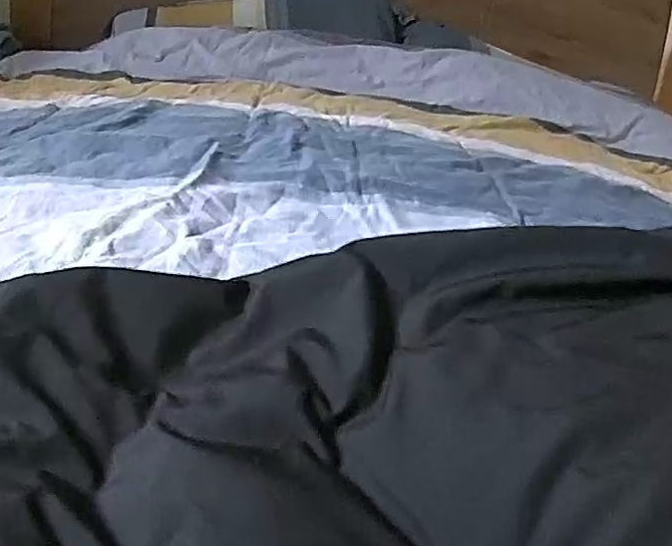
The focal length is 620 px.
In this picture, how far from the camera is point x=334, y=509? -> ~0.139 meters
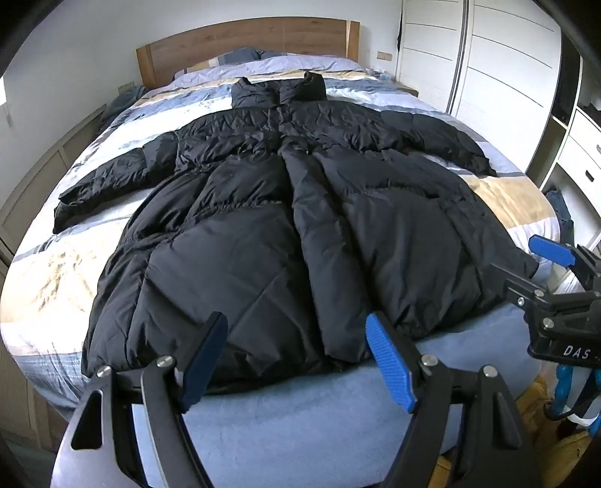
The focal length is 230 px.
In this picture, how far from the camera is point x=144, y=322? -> ~0.141 meters
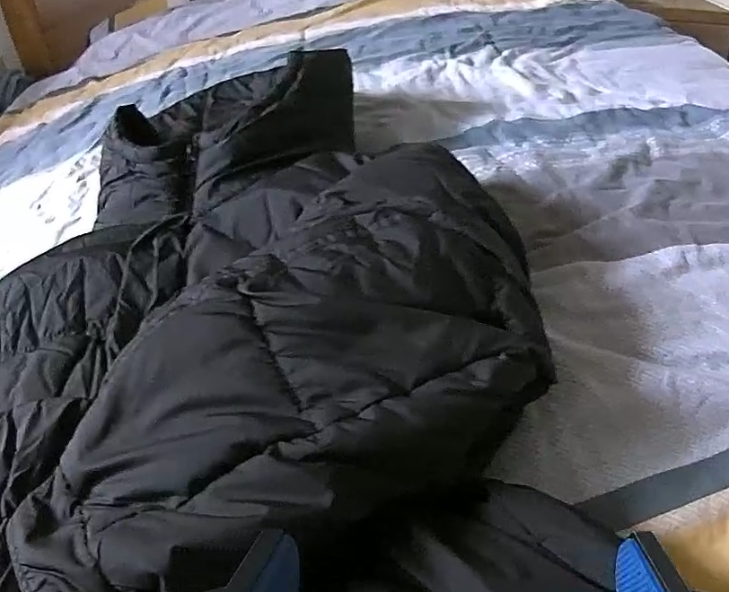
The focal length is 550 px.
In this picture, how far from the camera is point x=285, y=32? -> ~1.147 meters
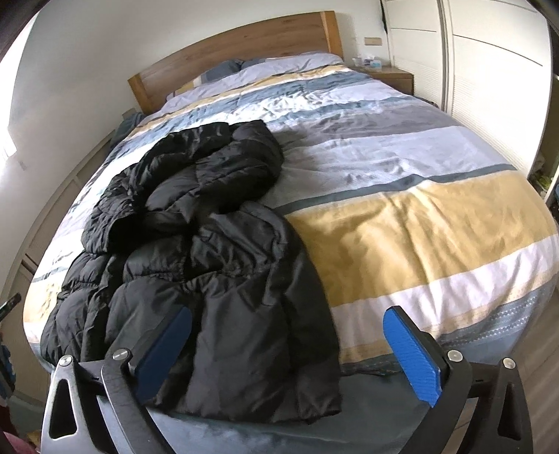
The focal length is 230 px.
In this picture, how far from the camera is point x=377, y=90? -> ~0.713 meters
